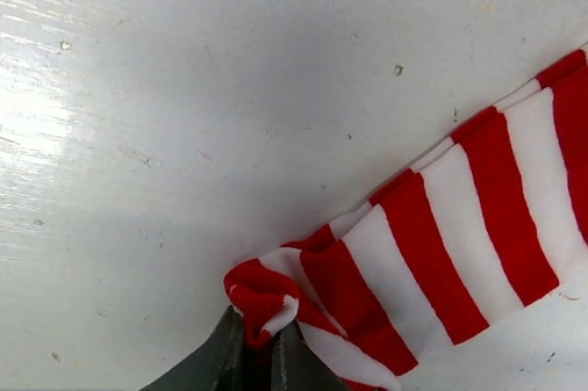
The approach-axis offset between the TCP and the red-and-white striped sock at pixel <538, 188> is 4 cm.
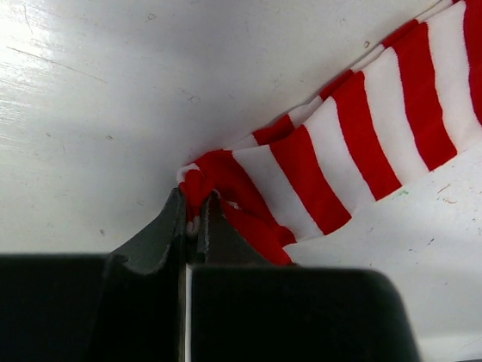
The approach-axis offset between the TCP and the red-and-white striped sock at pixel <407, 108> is 4 cm.
